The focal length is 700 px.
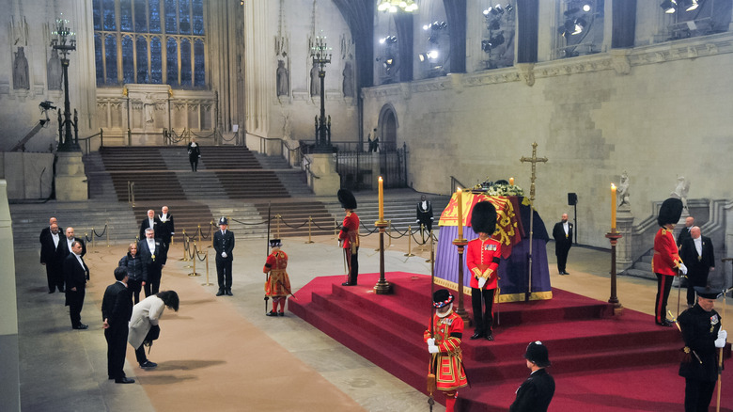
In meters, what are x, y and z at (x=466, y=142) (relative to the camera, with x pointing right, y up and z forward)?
(3.79, 2.40, 26.66)

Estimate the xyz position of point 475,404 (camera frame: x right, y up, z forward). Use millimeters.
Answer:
(1176, -2126, 7570)

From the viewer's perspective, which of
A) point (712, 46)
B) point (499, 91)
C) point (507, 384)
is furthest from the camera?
point (499, 91)

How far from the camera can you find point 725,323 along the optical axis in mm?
11320

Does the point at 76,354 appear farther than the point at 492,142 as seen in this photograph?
No

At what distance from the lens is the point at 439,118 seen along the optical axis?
28.3 m

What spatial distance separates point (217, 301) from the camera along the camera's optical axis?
13297mm

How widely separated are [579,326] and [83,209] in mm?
17811

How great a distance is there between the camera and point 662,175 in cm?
1834

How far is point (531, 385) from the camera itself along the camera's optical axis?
552 centimetres

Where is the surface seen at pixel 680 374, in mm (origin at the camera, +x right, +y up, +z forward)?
(3054, -1639, 6844)

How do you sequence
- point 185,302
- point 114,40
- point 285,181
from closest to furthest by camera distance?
point 185,302
point 285,181
point 114,40

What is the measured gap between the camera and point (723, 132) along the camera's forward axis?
16.7m

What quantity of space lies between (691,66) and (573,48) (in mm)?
4642

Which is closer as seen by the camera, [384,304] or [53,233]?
[384,304]

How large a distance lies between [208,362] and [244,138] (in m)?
28.9

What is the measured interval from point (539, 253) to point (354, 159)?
21602 millimetres

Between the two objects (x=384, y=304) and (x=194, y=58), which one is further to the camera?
(x=194, y=58)

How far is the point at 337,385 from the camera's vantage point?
340 inches

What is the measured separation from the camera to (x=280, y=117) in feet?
109

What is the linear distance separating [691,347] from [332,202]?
64.0ft

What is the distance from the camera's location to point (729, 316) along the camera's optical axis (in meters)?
11.8

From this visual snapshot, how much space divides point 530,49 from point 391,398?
17.2 metres
